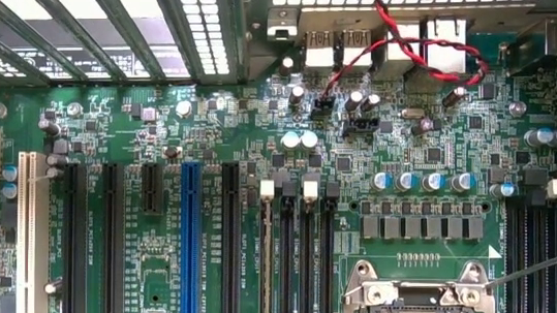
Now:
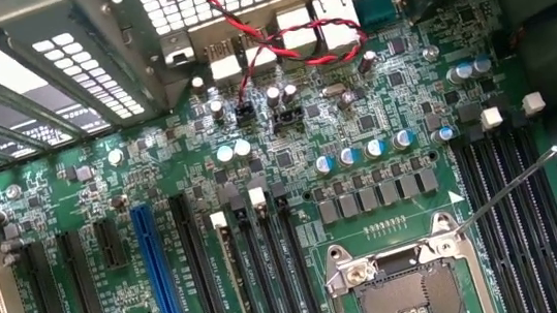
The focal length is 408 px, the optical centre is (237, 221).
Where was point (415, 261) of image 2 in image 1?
[436, 301]
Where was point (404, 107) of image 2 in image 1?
[474, 152]
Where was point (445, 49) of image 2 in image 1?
[533, 109]
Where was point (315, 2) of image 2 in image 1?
[430, 23]
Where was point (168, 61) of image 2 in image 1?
[270, 33]
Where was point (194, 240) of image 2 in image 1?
[235, 211]
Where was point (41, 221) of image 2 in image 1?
[92, 146]
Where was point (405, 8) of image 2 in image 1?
[507, 58]
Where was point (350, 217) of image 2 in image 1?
[389, 239]
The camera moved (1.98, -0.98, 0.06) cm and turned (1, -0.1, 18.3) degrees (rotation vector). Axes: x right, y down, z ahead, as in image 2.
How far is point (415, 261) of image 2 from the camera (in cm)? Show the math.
In image 1: (436, 301)
Lens distortion: small
With the camera's turn undone = (436, 301) rotated by (-1, 0.1, -18.3) degrees = (454, 241)
Parallax in x = 454 - 415 = 39 px
Pixels from centre = 454 - 237 = 217 px
Depth = (focal length * move right - pixels from centre * move ahead) / parallax = (408 * 1.98 - 217 * 0.06) / 39 = (807.84 - 13.02) / 39 = 794.82 / 39 = 20.4 cm
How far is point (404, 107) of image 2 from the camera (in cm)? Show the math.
In image 1: (474, 152)
Lens distortion: small
With the camera's turn undone = (474, 152) rotated by (-1, 0.1, -18.3) degrees = (441, 88)
Parallax in x = 441 - 404 = 37 px
Pixels from centre = 441 - 237 = 204 px
Depth = (focal length * move right - pixels from centre * move ahead) / parallax = (408 * 1.98 - 204 * 0.06) / 37 = (807.84 - 12.24) / 37 = 795.6 / 37 = 21.5 cm
